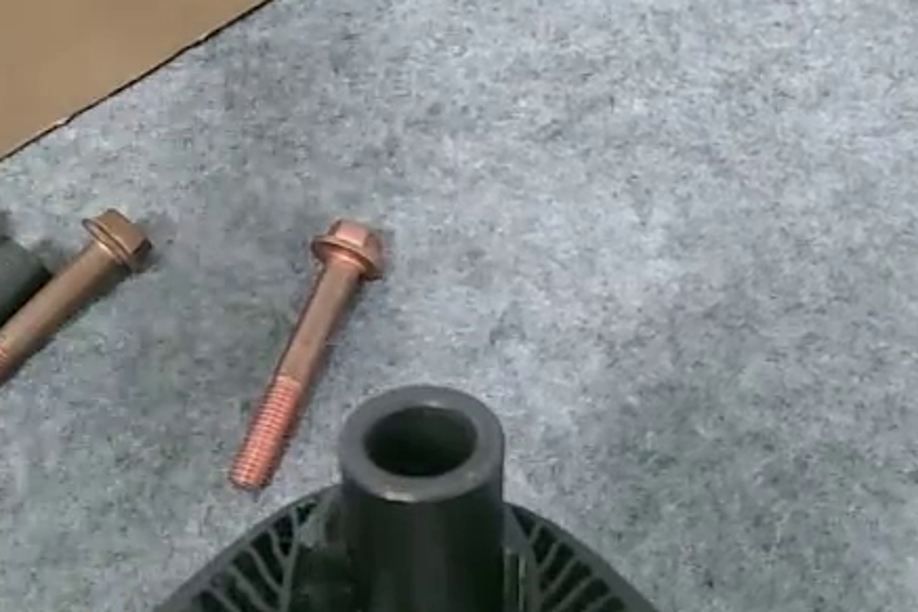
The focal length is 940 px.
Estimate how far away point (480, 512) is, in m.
0.111
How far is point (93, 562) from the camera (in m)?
0.238
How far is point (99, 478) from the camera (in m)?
0.247
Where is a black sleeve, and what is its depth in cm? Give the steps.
Location: (419, 533)
Edge pixels: (348, 541), (503, 532)
Size in the image = √((503 - 348)² + (541 - 532)²) = 155 px
Physical size ≈ 1.9 cm
Depth = focal length · physical size / size in the image = 940 · 1.9 / 155 = 11.5 cm
